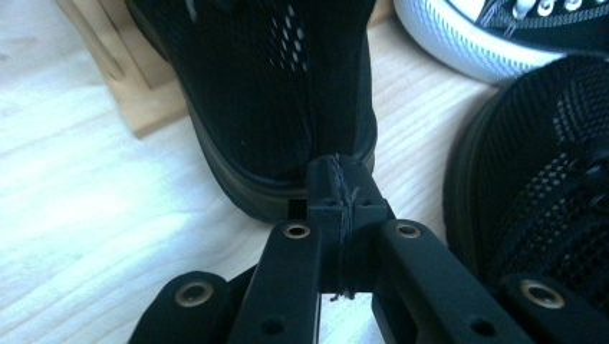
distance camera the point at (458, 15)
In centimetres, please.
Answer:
19.2 centimetres
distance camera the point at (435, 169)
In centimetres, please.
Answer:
19.5 centimetres
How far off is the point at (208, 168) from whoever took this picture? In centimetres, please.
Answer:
18.1 centimetres
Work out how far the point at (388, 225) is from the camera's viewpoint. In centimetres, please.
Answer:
7.8 centimetres
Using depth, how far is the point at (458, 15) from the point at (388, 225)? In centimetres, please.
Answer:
17.6 centimetres
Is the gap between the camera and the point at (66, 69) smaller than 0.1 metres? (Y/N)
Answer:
N
